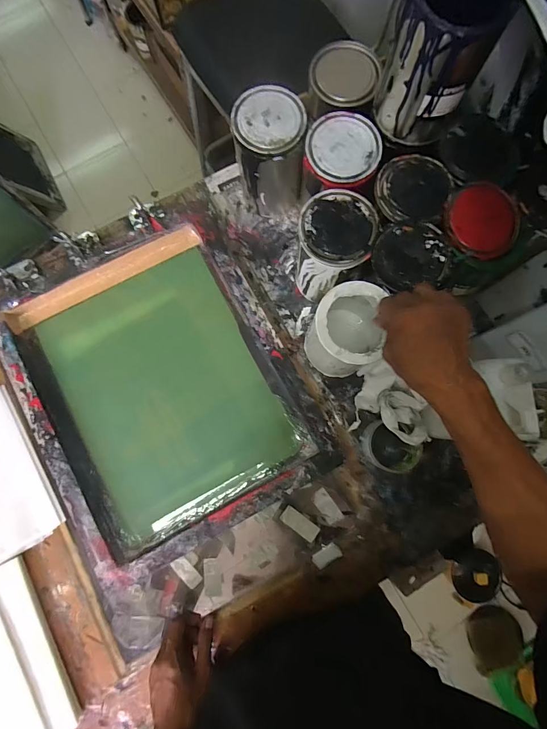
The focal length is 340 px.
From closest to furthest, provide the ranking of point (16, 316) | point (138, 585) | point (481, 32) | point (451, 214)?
point (481, 32), point (451, 214), point (138, 585), point (16, 316)

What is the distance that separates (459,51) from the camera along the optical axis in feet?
1.184

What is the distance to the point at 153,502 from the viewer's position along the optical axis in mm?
548

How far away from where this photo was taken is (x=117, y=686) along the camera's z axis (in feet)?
1.643

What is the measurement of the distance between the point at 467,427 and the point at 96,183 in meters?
1.767

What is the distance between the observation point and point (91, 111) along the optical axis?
1571 mm

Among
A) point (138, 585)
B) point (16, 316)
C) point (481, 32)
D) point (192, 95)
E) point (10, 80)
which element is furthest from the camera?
point (10, 80)

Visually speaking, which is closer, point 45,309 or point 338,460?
point 338,460

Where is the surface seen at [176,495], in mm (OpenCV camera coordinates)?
(-156, 213, 552)

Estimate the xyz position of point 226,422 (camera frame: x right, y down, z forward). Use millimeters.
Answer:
(-79, 100, 589)

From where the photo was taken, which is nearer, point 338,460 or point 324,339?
point 324,339

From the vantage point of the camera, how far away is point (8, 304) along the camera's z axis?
574mm

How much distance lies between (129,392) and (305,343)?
30.9 centimetres

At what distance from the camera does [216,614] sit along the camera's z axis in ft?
1.726

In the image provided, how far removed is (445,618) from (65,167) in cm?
233.9

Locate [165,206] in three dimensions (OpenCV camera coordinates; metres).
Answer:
(-0.197, -0.288, 0.647)

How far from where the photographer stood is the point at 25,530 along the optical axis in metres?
0.543

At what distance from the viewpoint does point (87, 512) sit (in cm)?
52.0

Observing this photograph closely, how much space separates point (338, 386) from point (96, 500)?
0.426 metres

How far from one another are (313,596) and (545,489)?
0.386 m

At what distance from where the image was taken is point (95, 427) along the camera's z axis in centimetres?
57.2

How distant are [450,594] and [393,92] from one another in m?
1.446

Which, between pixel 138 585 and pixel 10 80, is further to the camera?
pixel 10 80
